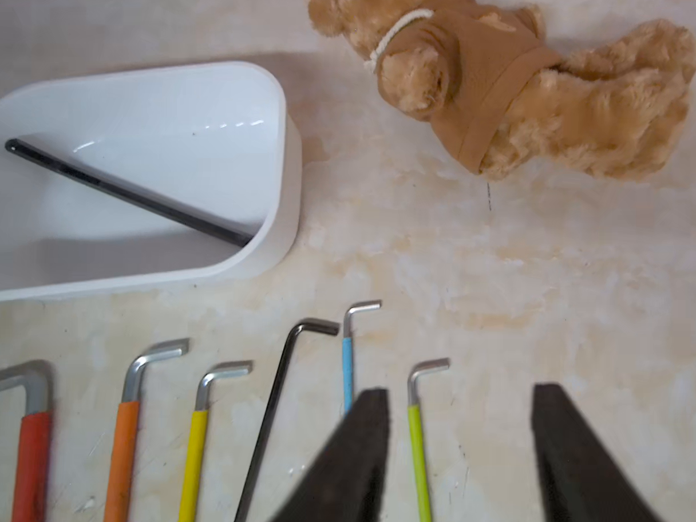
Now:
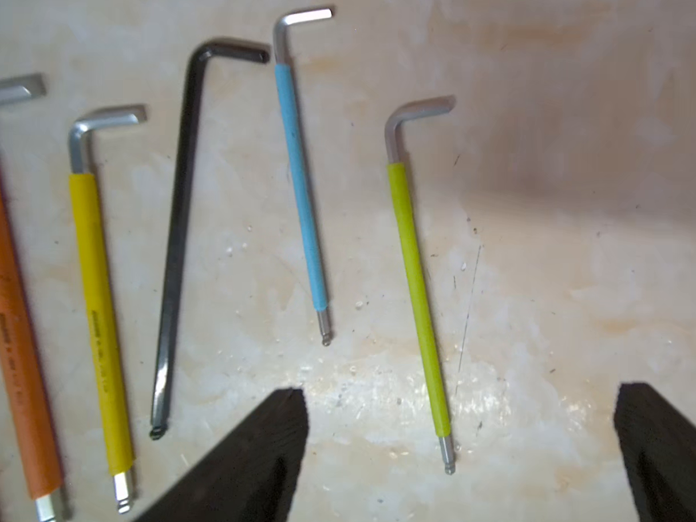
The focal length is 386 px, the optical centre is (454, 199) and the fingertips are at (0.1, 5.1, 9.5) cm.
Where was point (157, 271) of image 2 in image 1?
[236, 488]
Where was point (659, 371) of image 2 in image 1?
out of view
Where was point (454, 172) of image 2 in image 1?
[450, 411]
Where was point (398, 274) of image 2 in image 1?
[411, 490]
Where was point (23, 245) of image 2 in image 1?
[139, 466]
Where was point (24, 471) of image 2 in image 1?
out of view
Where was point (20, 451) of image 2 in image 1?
out of view
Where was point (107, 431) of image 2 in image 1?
out of view
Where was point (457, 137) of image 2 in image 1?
[452, 386]
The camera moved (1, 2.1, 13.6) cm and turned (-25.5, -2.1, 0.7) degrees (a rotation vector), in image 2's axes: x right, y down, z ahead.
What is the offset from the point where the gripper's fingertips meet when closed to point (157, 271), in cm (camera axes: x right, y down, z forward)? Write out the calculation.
Same point in image 1: (236, 488)
Lens distortion: small
With the camera's turn undone = (236, 488) rotated by (25.5, 2.1, -0.7) degrees = (294, 276)
Disparity in x = 294 - 157 = 137 px
Pixels from centre = 294 - 454 = -160 px
Depth = (focal length × move right - pixels from centre × move ahead) / disparity = (386 × 1 - (-160) × 13.6) / 137 = (386 - (-2176)) / 137 = 2562 / 137 = 18.7 cm
Right of the camera ≈ -14.5 cm
Down from the camera ≈ 3.3 cm
Offset = (right, down, depth) - fingertips = (-14.5, 3.3, 18.7) - (0.1, 5.1, 9.5) = (-14.6, -1.8, 9.2) cm
Between the fingers? no
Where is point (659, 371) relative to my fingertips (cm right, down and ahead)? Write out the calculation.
Same point in image 1: out of view, so can't triangulate
Depth ≈ 18.3 cm
Right of the camera ≈ 9.7 cm
Down from the camera ≈ 7.6 cm
Offset = (right, down, depth) - fingertips = (9.7, 7.6, 18.3) - (0.1, 5.1, 9.5) = (9.6, 2.5, 8.8) cm
Between the fingers? no
